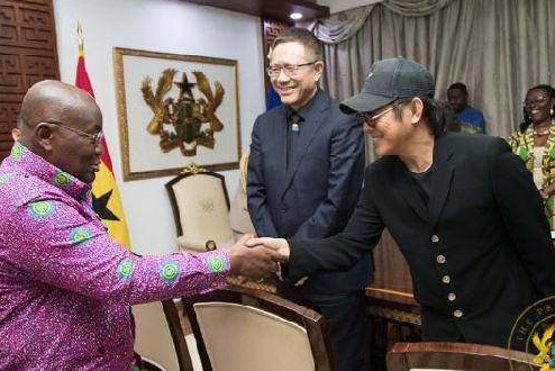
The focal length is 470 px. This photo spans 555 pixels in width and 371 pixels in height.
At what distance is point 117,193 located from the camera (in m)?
3.48

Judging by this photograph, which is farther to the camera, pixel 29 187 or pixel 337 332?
pixel 337 332

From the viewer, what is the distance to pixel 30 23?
3.16 metres

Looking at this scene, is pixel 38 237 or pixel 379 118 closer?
pixel 38 237

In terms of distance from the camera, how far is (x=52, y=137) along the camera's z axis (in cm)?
101

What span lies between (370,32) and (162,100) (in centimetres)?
217

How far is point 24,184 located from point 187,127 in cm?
330

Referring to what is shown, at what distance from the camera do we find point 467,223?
3.83 feet

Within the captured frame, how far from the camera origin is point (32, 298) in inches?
38.8

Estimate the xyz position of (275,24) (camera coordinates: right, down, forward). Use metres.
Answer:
(-0.02, -1.68, 4.90)

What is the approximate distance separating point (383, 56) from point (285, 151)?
3231mm

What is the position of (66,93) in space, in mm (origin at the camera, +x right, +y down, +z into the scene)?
(-454, -198, 1020)

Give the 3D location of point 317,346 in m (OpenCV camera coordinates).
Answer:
(0.08, 0.34, 1.01)

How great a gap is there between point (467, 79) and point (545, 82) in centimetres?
62

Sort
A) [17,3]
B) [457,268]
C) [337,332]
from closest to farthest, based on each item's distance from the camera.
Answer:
[457,268]
[337,332]
[17,3]

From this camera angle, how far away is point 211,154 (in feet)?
14.6

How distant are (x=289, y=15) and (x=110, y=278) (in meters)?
4.32

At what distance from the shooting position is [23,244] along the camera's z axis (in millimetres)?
927

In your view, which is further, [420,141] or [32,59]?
[32,59]

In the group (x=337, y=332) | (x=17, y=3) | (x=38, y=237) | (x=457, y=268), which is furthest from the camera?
(x=17, y=3)

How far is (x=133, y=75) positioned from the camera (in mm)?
3780

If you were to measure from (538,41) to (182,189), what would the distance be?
3.18 m

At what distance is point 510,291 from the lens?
120cm
